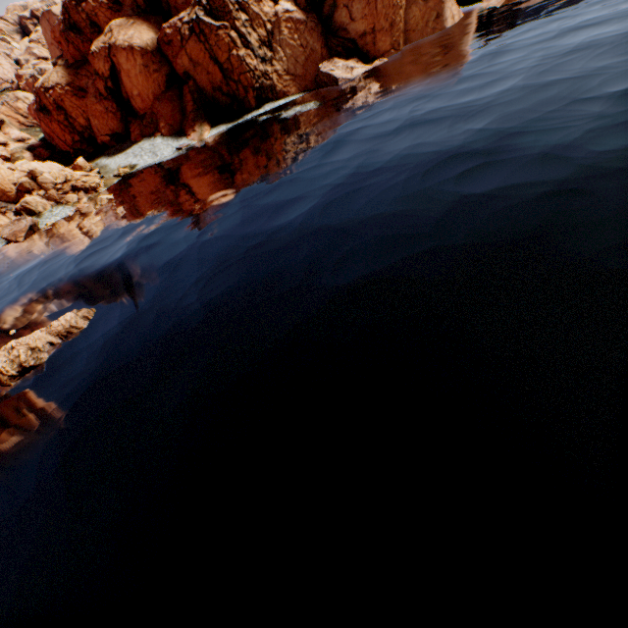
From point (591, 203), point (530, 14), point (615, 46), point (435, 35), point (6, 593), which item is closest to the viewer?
point (6, 593)

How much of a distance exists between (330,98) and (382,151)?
82.7ft

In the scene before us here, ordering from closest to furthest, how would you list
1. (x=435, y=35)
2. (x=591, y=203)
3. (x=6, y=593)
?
1. (x=6, y=593)
2. (x=591, y=203)
3. (x=435, y=35)

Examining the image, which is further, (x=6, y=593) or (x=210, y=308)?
(x=210, y=308)

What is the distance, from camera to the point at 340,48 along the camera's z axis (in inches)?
1939

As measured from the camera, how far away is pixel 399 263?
12875 millimetres

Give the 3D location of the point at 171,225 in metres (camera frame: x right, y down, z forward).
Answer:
(-11.45, -7.12, 25.17)

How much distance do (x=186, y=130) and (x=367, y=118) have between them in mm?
36150

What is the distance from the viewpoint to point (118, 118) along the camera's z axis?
196 ft

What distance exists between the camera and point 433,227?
45.8 ft

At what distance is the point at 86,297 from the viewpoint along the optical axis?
20375 millimetres

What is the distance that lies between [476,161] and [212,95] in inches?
2012

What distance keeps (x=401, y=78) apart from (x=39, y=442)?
4551 centimetres

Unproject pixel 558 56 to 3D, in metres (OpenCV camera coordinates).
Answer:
(19.32, -20.33, 24.78)

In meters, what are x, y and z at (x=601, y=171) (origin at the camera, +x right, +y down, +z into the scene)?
(11.94, -5.92, 13.02)

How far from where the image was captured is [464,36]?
138ft

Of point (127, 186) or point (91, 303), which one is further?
point (127, 186)

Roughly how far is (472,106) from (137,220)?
29.2m

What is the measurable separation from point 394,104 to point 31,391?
114ft

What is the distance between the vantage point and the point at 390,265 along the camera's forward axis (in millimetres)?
12977

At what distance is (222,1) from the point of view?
149ft

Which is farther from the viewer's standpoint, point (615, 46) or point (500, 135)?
point (615, 46)

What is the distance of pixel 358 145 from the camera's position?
24688 millimetres
